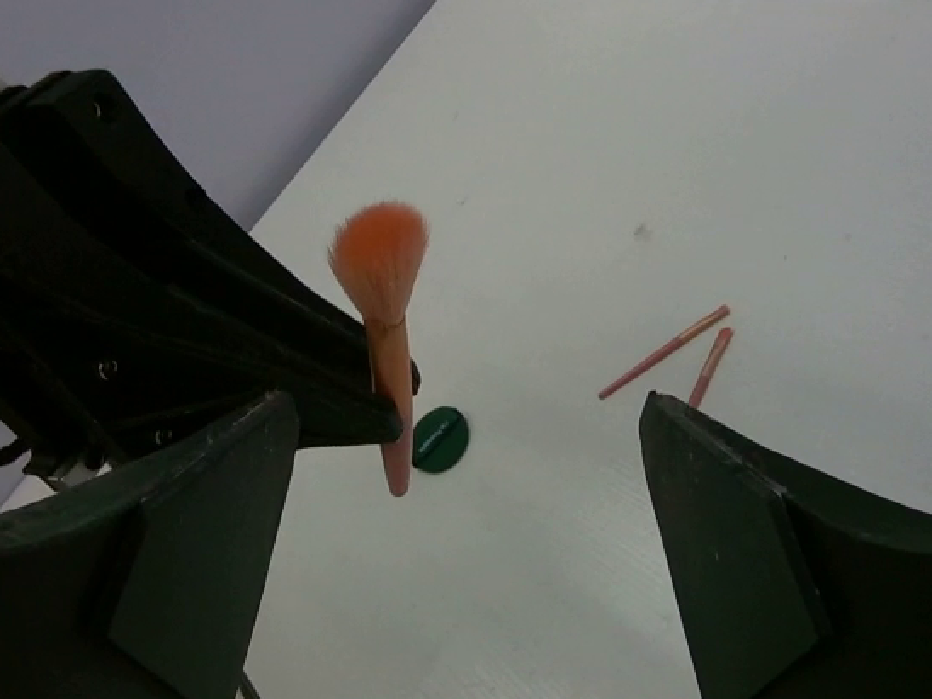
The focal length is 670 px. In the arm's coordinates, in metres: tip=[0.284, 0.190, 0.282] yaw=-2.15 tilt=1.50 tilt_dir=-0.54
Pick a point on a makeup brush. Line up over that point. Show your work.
Makeup brush: pixel (383, 332)
Spot straight below the gripper: (730, 629)
Gap right in the image ≈ -0.020 m
Gap up in the image ≈ 0.022 m
Image right, in the arm's axes = (cos(yaw), sin(yaw)) = (cos(-2.15), sin(-2.15)) = (-0.547, -0.837)
Image up, in the arm's axes = (-sin(yaw), cos(yaw)) = (0.837, -0.547)
Move = gap right × image right + gap up × image up = -0.020 × (-0.547, -0.837) + 0.022 × (0.837, -0.547) = (0.029, 0.005) m
Goal = tip + move = (0.284, 0.190) + (0.029, 0.005) = (0.313, 0.195) m
Length of the move = √(0.029² + 0.005²) = 0.029 m
Lined up to begin with (within 0.02 m)? 0.029 ≥ 0.02, so no
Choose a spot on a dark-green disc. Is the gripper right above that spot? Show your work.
Dark-green disc: pixel (439, 437)
Spot straight below the gripper: (730, 629)
Gap right in the image ≈ -0.176 m
Gap up in the image ≈ 0.145 m
Image right, in the arm's axes = (cos(yaw), sin(yaw)) = (cos(-2.15), sin(-2.15)) = (-0.547, -0.837)
Image up, in the arm's axes = (-sin(yaw), cos(yaw)) = (0.837, -0.547)
Move = gap right × image right + gap up × image up = -0.176 × (-0.547, -0.837) + 0.145 × (0.837, -0.547) = (0.218, 0.068) m
Goal = tip + move = (0.284, 0.190) + (0.218, 0.068) = (0.502, 0.258) m
Length of the move = √(0.218² + 0.068²) = 0.228 m
Lined up (within 0.02 m)? 0.228 ≥ 0.02, so no
